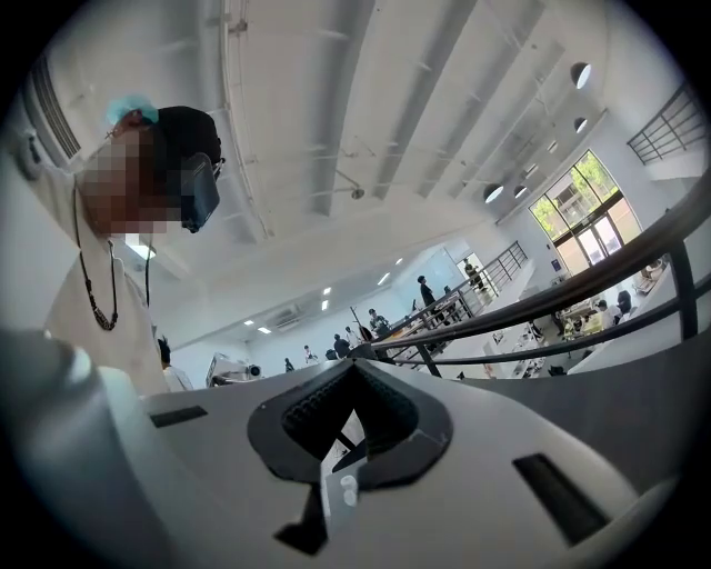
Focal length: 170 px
> Compute the depth of the point at (461, 408) in camera coordinates. Give it in centimetres. Roughly is fine.
5cm, roughly.
> What distance separates the point at (449, 413) from the camera? Give it in centimetres. Roughly is fine.
It's about 5cm away.
